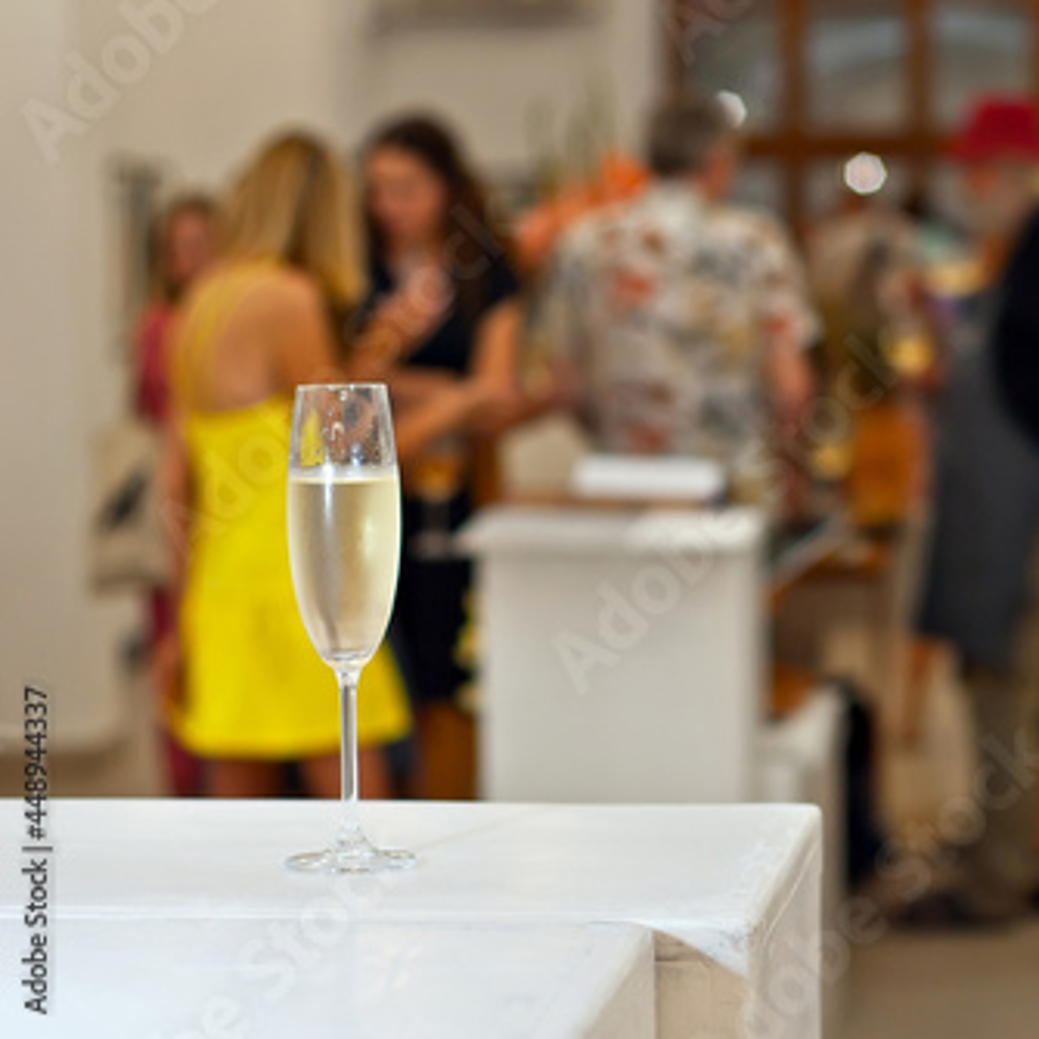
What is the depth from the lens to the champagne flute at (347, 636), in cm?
237.8
